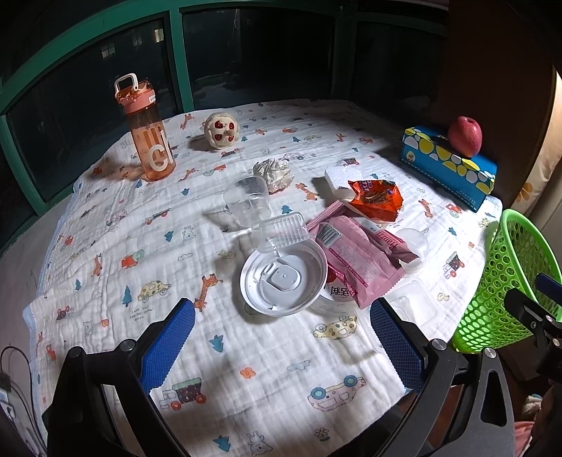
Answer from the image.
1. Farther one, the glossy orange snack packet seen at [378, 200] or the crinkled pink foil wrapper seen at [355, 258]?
Probably the glossy orange snack packet.
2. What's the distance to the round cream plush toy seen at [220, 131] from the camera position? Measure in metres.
The round cream plush toy seen at [220, 131] sits about 0.419 m away.
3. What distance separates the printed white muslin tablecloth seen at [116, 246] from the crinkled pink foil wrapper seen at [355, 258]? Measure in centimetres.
Somewhere around 35.2 cm.
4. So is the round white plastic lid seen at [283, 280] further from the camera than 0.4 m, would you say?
no
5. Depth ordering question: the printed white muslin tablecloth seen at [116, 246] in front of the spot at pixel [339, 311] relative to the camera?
no
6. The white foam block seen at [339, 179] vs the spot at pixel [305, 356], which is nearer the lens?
Pretty sure it's the spot at pixel [305, 356].
